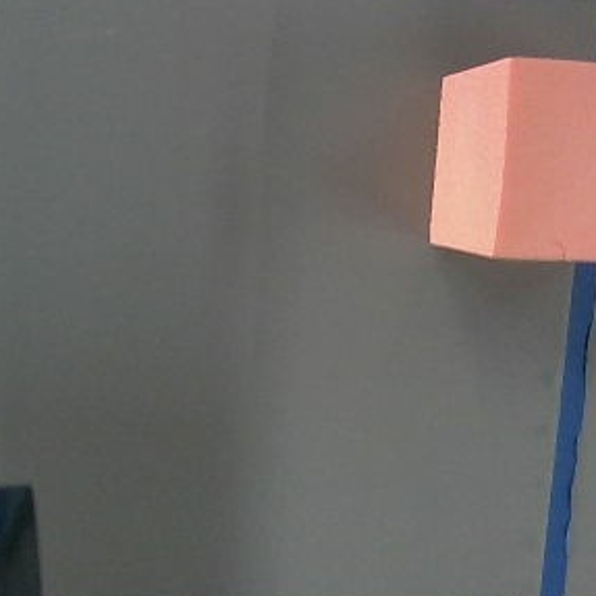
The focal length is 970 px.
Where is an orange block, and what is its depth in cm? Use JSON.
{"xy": [559, 152], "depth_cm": 27.4}
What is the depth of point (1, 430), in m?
0.325
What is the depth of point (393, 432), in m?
0.341
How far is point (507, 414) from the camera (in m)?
0.346
